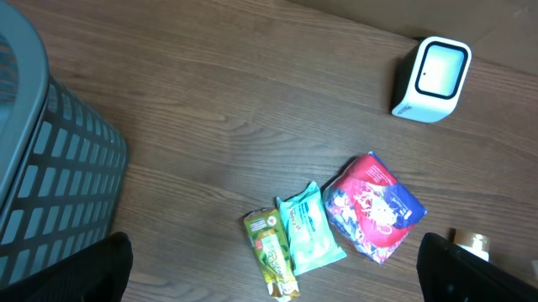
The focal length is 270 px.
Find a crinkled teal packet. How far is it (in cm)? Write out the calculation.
Pixel: (316, 251)
Opposite edges: (293, 197), (320, 266)
Span in the image = √((320 - 293)² + (266 - 197)²) = 74 px
Real span ≈ 11.6 cm
Depth = focal length × real span / span in the image = 270 × 11.6 / 74 = 42.3 cm
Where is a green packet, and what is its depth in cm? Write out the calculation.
Pixel: (264, 226)
Opposite edges: (258, 260), (289, 250)
Span in the image = √((289 - 258)² + (260 - 250)²) = 33 px
Real span ≈ 4.9 cm
Depth = focal length × real span / span in the image = 270 × 4.9 / 33 = 40.1 cm
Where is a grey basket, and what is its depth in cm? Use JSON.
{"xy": [64, 152], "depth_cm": 25.2}
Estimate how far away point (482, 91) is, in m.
0.527
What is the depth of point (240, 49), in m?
0.502
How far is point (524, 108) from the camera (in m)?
0.529
